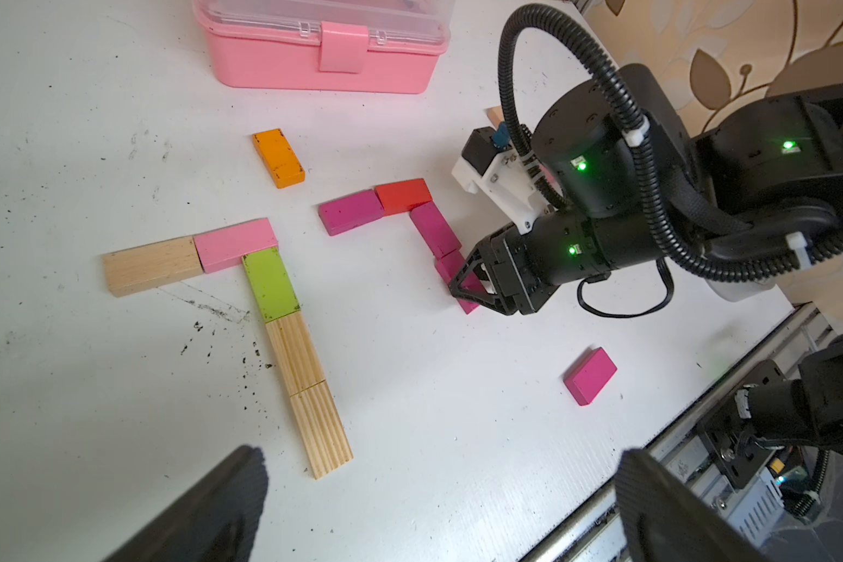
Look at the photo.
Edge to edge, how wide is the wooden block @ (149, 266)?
around 3.3 centimeters
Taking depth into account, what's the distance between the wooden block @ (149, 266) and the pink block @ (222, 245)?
around 5.1 centimeters
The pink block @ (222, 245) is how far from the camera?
around 30.7 centimeters
